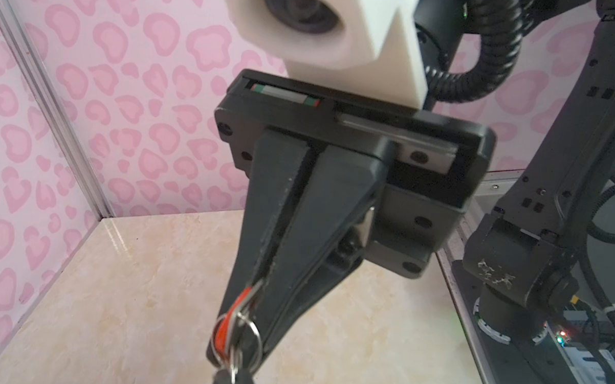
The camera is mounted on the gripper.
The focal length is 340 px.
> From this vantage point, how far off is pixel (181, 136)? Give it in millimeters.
716 millimeters.
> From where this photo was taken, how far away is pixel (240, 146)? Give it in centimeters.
15.0 centimeters.
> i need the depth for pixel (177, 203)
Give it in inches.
31.8 inches.
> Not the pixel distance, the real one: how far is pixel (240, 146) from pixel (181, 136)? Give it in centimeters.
62.5 centimeters.
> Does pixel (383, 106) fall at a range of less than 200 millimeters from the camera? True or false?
True.
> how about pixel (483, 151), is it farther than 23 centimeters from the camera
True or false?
False.
